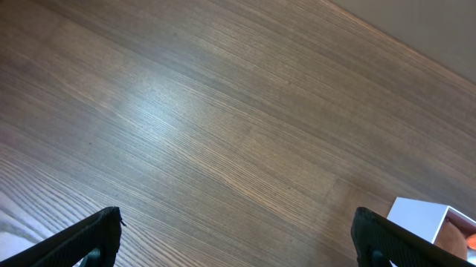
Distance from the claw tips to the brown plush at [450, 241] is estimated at 36.4 centimeters.
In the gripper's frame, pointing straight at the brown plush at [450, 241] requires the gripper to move down.
